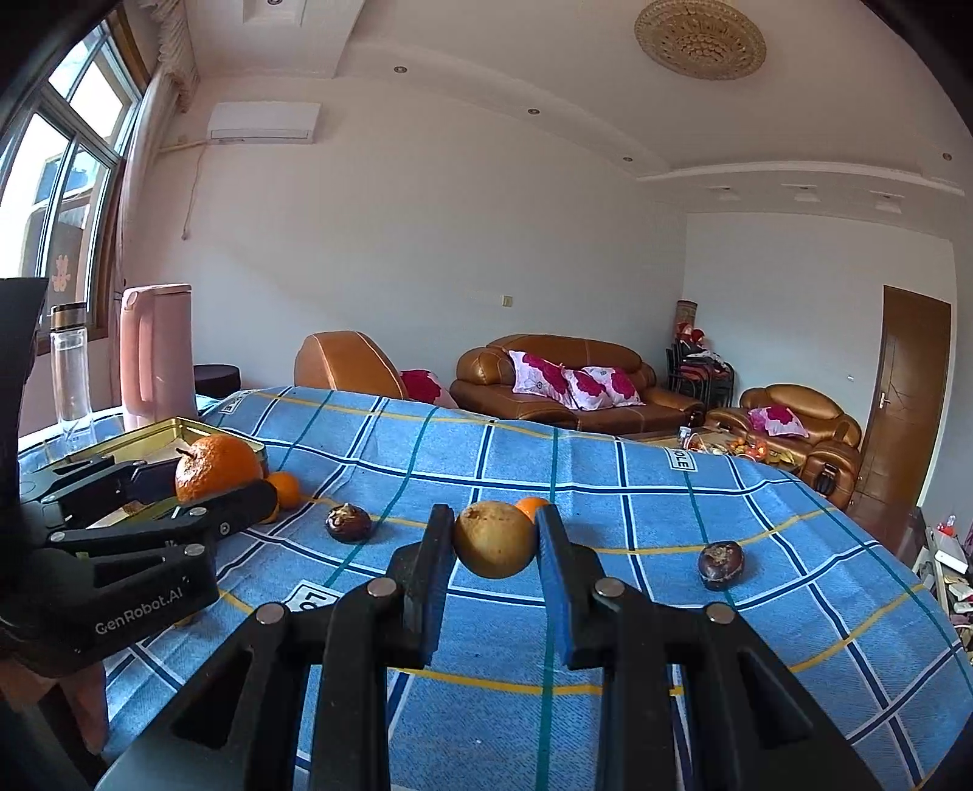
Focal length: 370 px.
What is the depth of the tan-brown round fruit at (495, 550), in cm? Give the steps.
Physical span ≈ 2.3 cm
Edges: (495, 501), (495, 578)
Span in the image = 578 - 501 = 77 px
Distance = focal length * physical span / span in the image = 370 * 2.3 / 77 = 11.1 cm
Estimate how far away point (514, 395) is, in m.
2.377
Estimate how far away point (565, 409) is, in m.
2.373
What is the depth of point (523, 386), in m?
2.481
